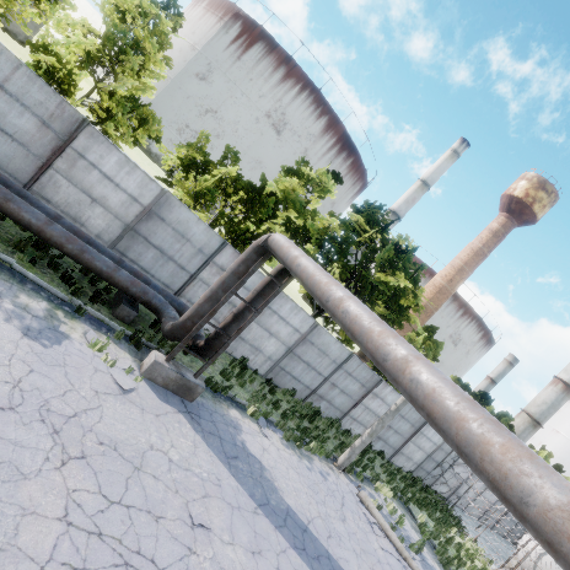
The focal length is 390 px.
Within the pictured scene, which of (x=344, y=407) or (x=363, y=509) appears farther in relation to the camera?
(x=344, y=407)

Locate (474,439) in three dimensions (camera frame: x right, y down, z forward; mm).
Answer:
(1965, 1597, 3821)

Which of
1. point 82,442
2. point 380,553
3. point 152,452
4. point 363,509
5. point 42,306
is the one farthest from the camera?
point 363,509

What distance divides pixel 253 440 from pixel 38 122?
38.6ft

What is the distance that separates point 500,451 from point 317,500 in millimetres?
10417

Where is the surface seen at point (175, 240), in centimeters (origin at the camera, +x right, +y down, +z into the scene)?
(-404, -163, 1526)

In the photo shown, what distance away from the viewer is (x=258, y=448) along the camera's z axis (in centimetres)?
1237

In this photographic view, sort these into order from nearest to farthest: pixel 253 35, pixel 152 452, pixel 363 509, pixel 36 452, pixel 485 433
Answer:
pixel 485 433, pixel 36 452, pixel 152 452, pixel 363 509, pixel 253 35

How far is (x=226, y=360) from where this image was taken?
16952mm

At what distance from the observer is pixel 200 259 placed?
51.9 ft

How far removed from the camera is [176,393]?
11.3 metres

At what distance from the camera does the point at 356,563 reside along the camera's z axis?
432 inches

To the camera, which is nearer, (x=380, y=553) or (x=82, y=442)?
(x=82, y=442)

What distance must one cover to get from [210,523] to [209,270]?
9847 millimetres

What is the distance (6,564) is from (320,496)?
978 centimetres

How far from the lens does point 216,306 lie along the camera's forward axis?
36.1ft

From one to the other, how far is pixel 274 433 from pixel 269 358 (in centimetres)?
463

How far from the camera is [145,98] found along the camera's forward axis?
7668 cm

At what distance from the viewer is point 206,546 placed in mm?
7463

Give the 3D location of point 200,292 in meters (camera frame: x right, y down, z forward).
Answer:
(-3.34, 0.37, 16.33)

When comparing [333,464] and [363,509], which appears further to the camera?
[333,464]

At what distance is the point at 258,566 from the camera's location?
7.98m

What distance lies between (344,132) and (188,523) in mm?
80753
